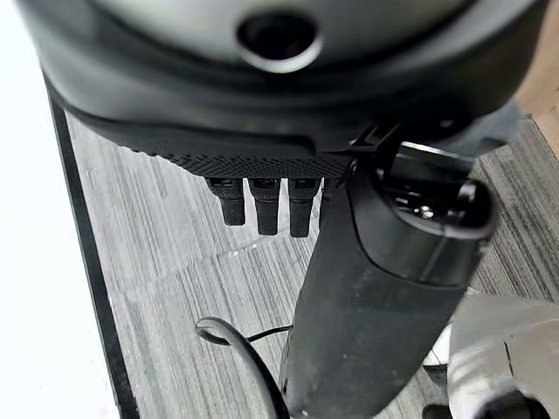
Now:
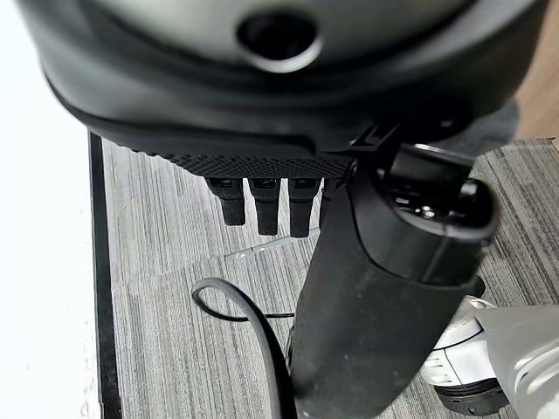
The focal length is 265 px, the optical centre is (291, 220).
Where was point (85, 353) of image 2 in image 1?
[93, 364]
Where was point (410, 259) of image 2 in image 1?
on the gripper
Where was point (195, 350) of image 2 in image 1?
[200, 348]
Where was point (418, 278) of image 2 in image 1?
on the gripper
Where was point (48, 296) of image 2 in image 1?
[47, 316]
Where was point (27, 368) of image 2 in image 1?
[40, 388]
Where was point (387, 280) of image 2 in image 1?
on the gripper
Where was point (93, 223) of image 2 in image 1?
[79, 236]
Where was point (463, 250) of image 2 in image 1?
on the gripper
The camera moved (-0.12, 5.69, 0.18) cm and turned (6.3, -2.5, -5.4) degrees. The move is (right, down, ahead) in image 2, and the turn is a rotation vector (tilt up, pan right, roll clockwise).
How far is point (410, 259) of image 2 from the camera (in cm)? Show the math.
In image 1: it moves with the camera, so can't triangulate
Estimated depth ≈ 5.4 cm
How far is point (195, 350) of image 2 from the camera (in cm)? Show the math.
In image 1: (200, 348)
Lens distortion: small
With the camera's turn undone = (200, 348) rotated by (-6.3, 2.5, 5.4) degrees = (194, 374)
Shift in y = 374 - 350 = 24 px
Pixels from centre = 374 - 220 = 154 px
Depth = (focal length * move down - pixels from centre * move ahead) / shift = (265 * 5.69 - 154 * 0.18) / 24 = (1507.85 - 27.72) / 24 = 1480.13 / 24 = 61.7 cm
